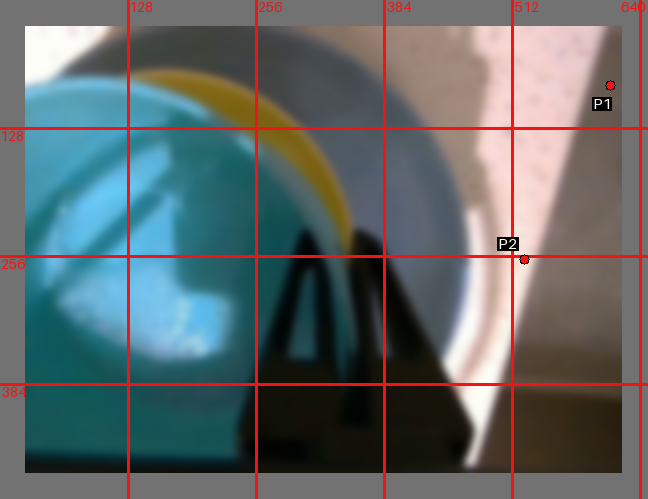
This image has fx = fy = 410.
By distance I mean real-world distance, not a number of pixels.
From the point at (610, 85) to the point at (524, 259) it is 30.5 cm.
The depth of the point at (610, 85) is 39.9 cm.
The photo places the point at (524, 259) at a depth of 20.4 cm.
